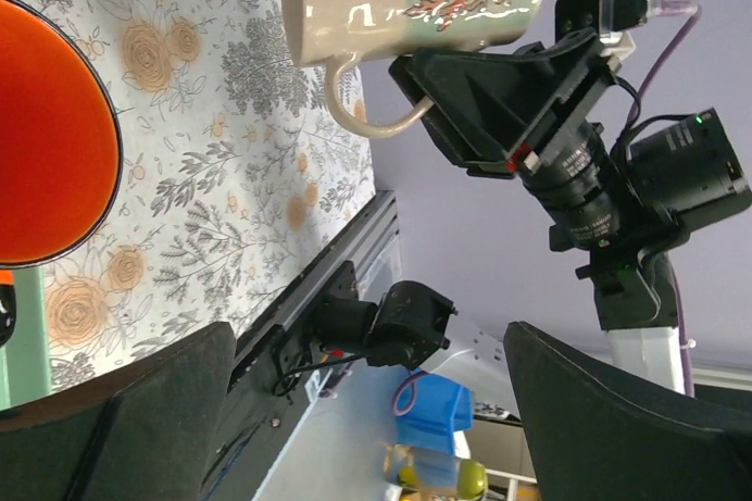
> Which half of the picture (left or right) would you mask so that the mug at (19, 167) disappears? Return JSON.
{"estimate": "left"}
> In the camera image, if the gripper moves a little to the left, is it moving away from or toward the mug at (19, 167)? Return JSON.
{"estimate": "toward"}
